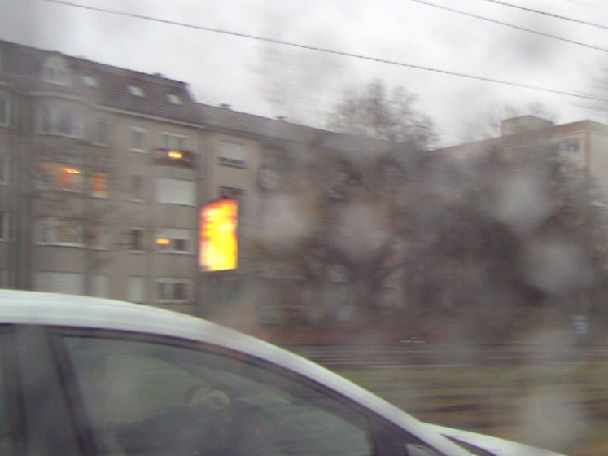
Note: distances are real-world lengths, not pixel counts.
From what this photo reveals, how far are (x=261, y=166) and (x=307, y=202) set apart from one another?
71.9 ft

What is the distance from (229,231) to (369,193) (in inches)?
311

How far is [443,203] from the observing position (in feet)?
127

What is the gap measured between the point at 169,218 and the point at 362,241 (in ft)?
59.3

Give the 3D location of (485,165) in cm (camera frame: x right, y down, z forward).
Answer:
(800, -264, 3490)

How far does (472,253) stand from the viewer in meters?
39.4

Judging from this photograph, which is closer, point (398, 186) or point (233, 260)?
point (233, 260)

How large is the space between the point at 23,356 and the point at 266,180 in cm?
5320

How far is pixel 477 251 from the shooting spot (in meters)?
39.7

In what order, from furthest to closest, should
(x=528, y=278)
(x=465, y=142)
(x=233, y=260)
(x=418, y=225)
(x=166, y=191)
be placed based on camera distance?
(x=166, y=191) → (x=528, y=278) → (x=418, y=225) → (x=465, y=142) → (x=233, y=260)

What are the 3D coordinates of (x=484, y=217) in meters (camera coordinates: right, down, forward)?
(9.21, -0.52, 40.24)

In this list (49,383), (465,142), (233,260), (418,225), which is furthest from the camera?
(418,225)

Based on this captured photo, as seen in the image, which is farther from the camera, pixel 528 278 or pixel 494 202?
pixel 528 278

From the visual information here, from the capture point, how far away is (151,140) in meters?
50.3

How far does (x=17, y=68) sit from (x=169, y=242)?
4538 cm

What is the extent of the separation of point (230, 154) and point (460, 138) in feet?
73.6

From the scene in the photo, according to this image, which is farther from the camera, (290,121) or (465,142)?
(465,142)

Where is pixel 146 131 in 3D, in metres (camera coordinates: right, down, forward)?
(-9.39, -5.50, 50.40)

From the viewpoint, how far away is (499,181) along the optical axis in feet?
115

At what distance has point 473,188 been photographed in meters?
36.2

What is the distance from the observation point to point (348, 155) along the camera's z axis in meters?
32.7

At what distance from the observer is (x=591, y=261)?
3991cm

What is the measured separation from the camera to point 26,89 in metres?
4.99
